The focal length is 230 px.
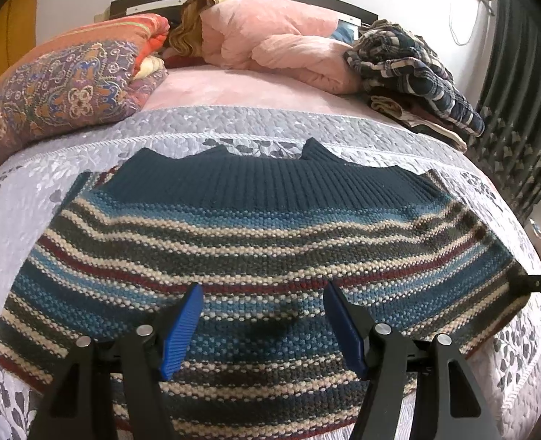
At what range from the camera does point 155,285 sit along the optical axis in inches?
5.25

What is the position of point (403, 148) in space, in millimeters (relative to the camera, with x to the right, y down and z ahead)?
(293, -157, 416)

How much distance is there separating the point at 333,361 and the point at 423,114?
0.72 metres

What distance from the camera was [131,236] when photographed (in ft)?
0.50

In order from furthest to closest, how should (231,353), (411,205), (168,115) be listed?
(168,115), (411,205), (231,353)

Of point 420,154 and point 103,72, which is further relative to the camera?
point 420,154

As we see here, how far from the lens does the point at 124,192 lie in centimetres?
18.5

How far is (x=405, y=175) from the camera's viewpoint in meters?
0.27

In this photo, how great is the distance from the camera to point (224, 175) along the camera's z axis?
0.720 ft

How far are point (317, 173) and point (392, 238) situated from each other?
10.6cm

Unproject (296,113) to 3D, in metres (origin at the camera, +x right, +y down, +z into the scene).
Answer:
(0.057, -0.232, 0.452)

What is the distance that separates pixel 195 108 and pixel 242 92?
0.595ft

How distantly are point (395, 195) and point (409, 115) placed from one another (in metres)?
0.49

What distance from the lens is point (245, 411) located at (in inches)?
3.54

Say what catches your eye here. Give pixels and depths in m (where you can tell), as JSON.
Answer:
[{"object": "dark curtain", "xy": [521, 97]}, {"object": "grey-white quilted bedspread", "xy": [35, 203]}, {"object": "folded patterned quilt", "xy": [64, 89]}, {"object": "pink duvet", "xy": [285, 45], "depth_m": 0.605}, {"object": "striped knit sweater", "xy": [248, 240], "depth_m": 0.167}]

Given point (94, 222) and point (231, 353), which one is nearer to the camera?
point (231, 353)

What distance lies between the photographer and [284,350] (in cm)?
11.8

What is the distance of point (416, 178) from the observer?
0.27 m
